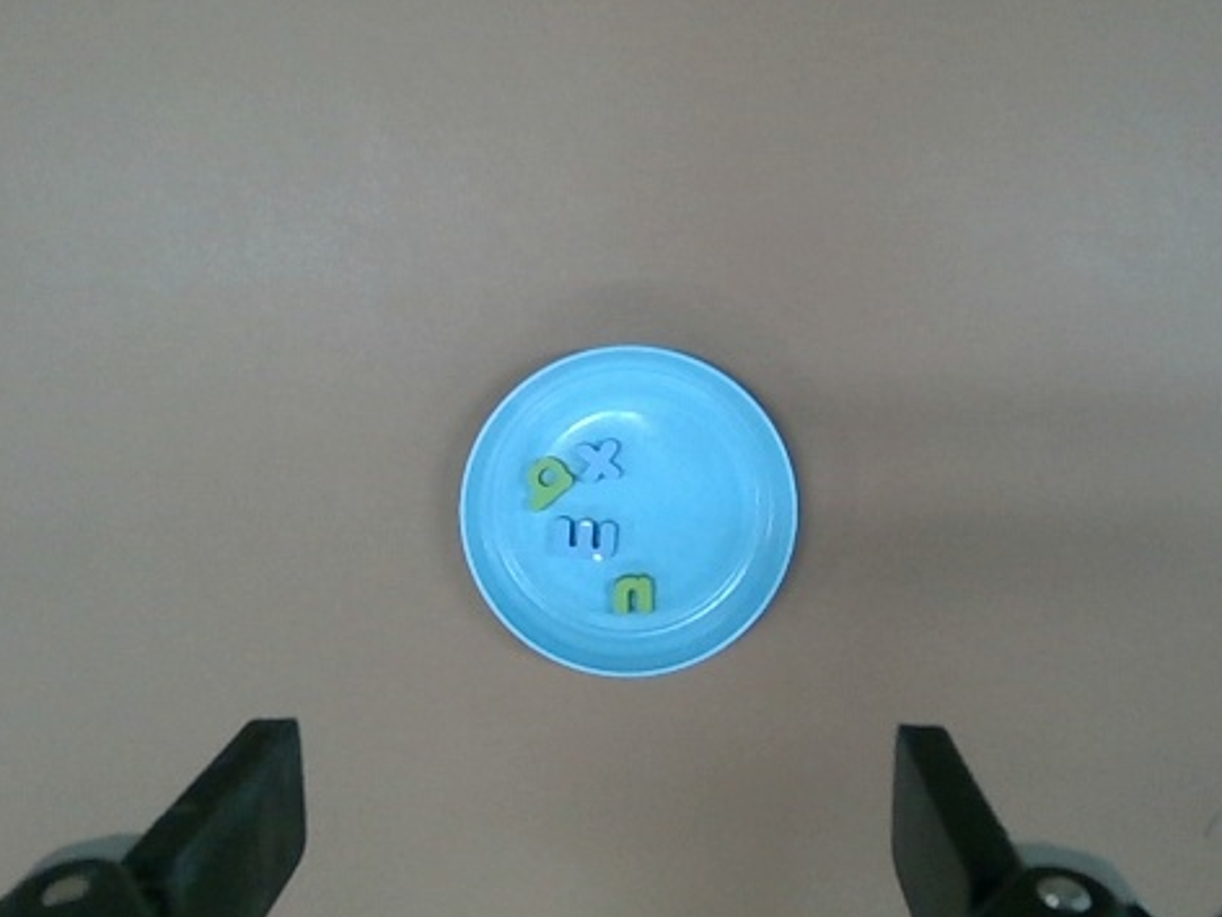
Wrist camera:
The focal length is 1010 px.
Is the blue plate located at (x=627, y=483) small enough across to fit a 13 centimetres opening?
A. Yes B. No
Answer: B.
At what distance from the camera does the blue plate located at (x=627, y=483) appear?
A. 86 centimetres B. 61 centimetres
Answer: B.
